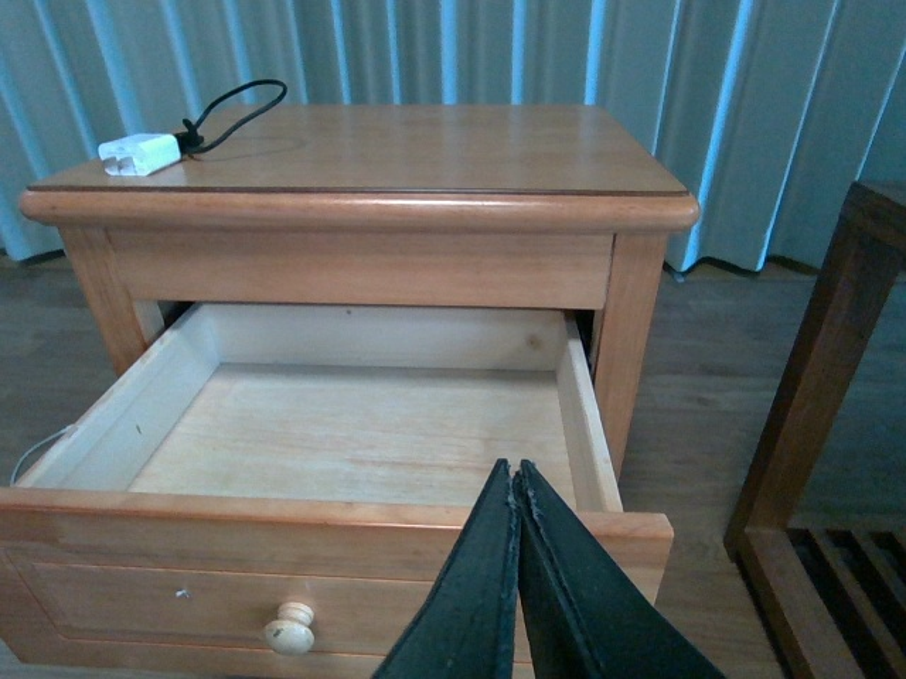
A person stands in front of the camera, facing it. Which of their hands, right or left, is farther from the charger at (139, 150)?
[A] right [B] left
B
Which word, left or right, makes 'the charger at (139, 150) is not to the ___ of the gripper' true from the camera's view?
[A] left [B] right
B
